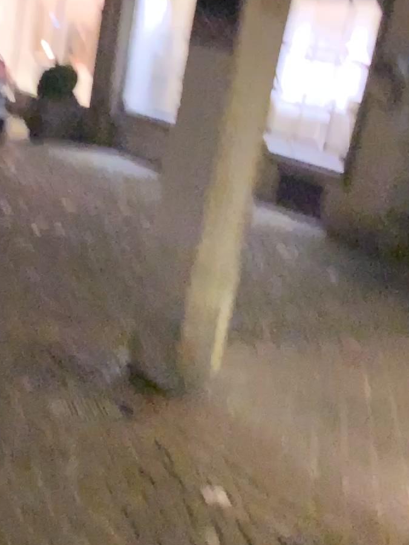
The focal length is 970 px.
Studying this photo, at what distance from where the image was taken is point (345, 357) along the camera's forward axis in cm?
490

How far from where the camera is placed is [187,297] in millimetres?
3893

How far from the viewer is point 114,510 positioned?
9.33 ft

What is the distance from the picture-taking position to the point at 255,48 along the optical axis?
3.70 meters

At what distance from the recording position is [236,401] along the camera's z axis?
13.0ft

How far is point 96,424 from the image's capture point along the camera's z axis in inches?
137

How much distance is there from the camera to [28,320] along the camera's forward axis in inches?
182

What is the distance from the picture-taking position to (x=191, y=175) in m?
3.85

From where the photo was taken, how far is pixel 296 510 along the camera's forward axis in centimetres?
304
